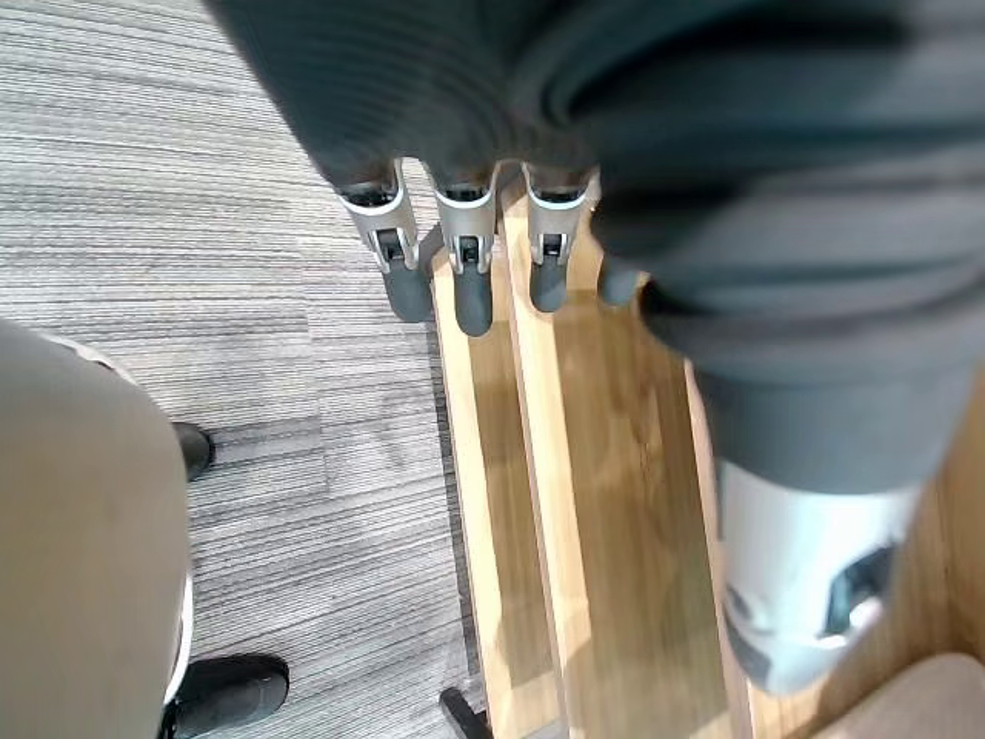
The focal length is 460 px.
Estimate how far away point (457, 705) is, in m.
0.572
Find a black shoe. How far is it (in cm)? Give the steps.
Position in the image: (196, 442)
Edges: (190, 424), (202, 470)
Span in pixels = √((202 - 190)² + (470 - 424)²) = 48 px
Real span ≈ 4.8 cm
Distance = focal length · real span / span in pixels = 460 · 4.8 / 48 = 46.0 cm
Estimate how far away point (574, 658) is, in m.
0.344
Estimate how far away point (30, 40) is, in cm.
45.1
